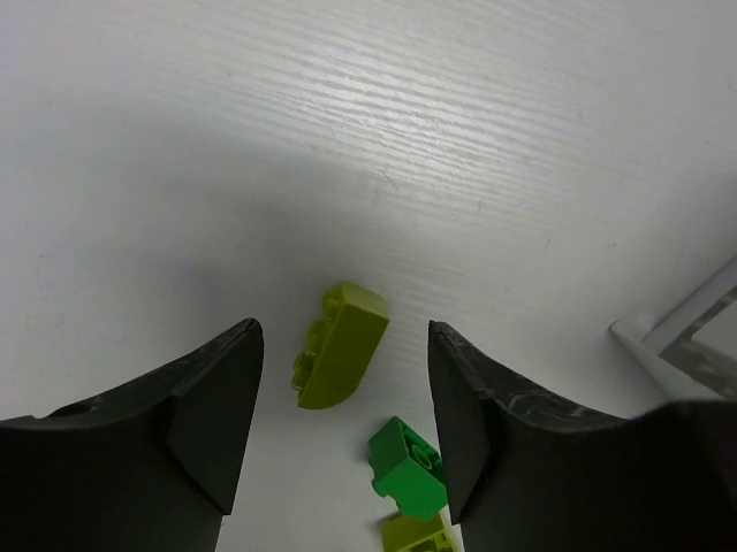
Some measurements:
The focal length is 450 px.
Operator: how much further forward from fingertips to the lime green brick at pixel (343,339)
No need to be exact.
Robot: Roughly 1 centimeter.
